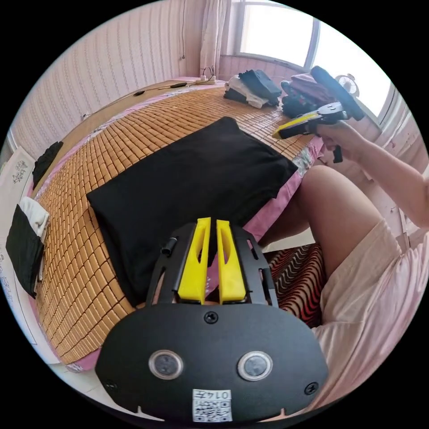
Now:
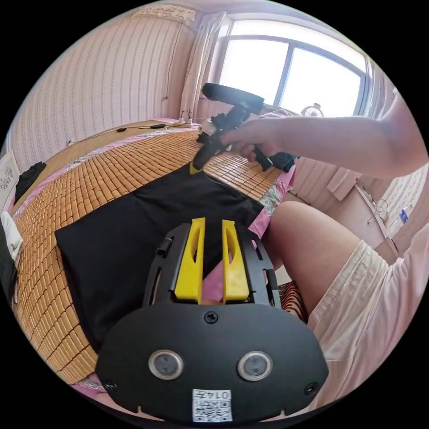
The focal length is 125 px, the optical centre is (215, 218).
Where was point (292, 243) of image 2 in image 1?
[321, 206]
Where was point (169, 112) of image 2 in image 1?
[188, 71]
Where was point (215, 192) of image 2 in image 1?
[251, 148]
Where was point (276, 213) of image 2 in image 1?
[307, 176]
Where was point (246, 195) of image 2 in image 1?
[280, 153]
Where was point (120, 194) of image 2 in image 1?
[151, 151]
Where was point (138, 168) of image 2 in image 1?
[166, 125]
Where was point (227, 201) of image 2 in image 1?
[262, 157]
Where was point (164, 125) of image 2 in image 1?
[185, 84]
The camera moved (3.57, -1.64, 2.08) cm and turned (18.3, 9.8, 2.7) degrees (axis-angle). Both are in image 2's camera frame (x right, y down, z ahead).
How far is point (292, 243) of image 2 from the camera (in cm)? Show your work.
Match in image 1: (321, 206)
Lens distortion: too large to triangulate
Estimated depth ≈ 29.3 cm
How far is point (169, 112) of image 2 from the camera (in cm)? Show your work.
Match in image 1: (188, 71)
Lens distortion: too large to triangulate
Estimated depth ≈ 168.9 cm
